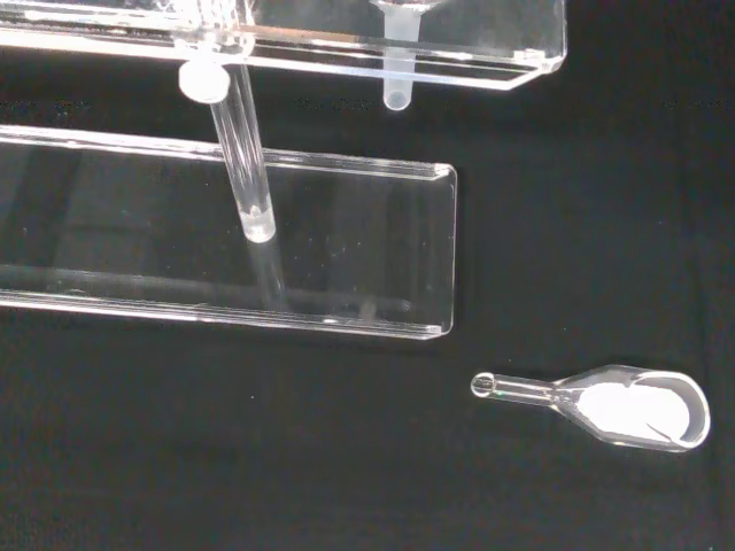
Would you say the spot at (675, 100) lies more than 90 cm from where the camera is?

no

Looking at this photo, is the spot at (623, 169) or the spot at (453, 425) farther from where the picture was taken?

spot at (623, 169)

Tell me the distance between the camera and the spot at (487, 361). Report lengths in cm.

33.8

